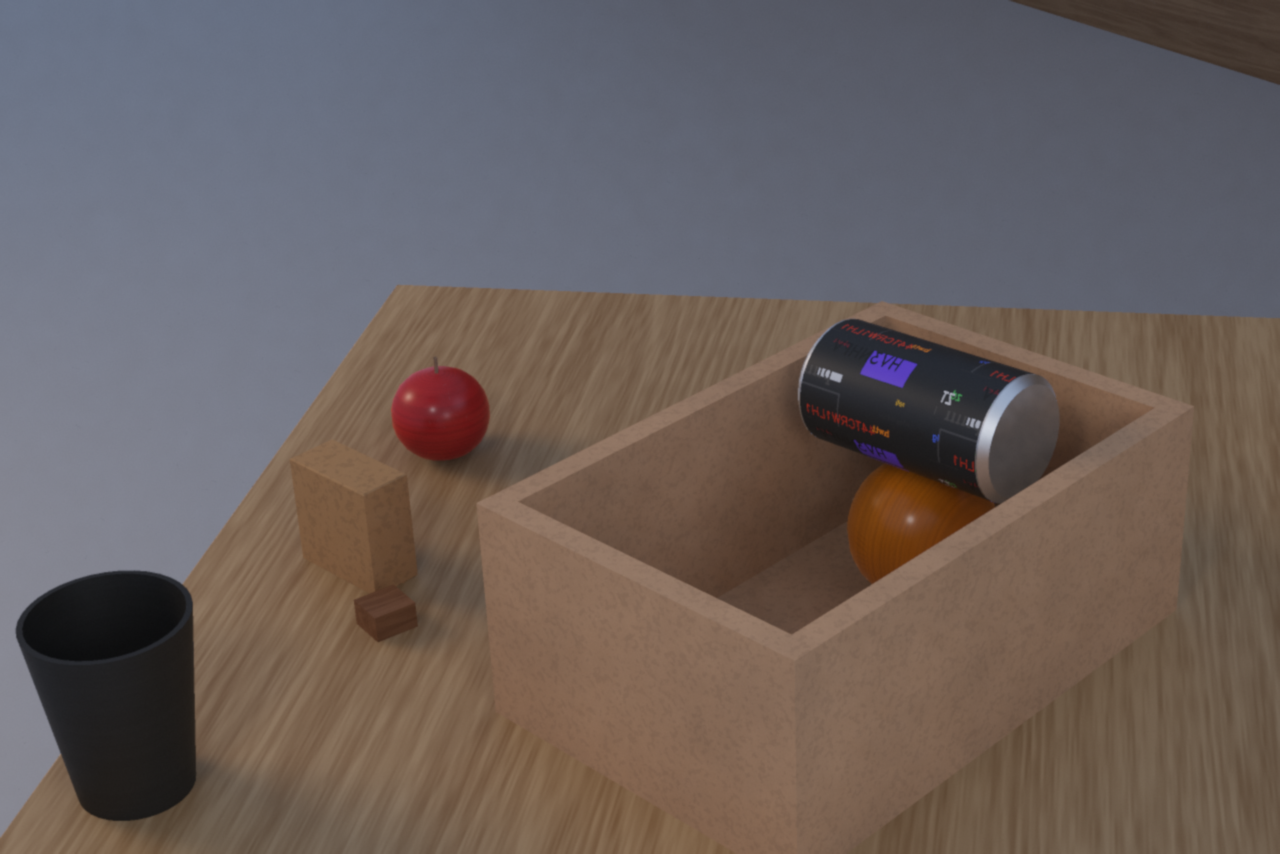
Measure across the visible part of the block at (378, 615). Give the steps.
True size ≈ 3.3 cm
Edges: (357, 624), (413, 602)
Size in the image = √((413 - 357)² + (624 - 602)²) = 60 px
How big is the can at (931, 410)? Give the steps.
True size ≈ 13.4 cm
Edges: (802, 367), (1053, 451)
Size in the image = √((1053 - 802)² + (451 - 367)²) = 265 px
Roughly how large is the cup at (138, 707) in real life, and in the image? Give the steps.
True size ≈ 11.6 cm
Edges: (88, 576), (175, 805)
Size in the image = √((175 - 88)² + (805 - 576)²) = 245 px
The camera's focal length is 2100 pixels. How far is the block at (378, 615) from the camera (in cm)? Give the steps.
Distance = focal length × true size / size in the image = 2100 × 3.3 / 60 = 115.5 cm
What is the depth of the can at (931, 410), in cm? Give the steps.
Distance = focal length × true size / size in the image = 2100 × 13.4 / 265 = 106.2 cm
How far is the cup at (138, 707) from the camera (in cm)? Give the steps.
Distance = focal length × true size / size in the image = 2100 × 11.6 / 245 = 99.4 cm
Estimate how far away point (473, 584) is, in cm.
115.6
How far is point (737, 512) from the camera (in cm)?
111.7
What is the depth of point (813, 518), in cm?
116.8
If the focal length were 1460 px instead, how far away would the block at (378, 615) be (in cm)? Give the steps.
Distance = focal length × true size / size in the image = 1460 × 3.3 / 60 = 80.3 cm
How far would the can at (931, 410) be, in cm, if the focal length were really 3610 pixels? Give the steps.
Distance = focal length × true size / size in the image = 3610 × 13.4 / 265 = 182.5 cm
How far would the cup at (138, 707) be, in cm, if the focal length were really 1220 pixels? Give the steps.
Distance = focal length × true size / size in the image = 1220 × 11.6 / 245 = 57.8 cm
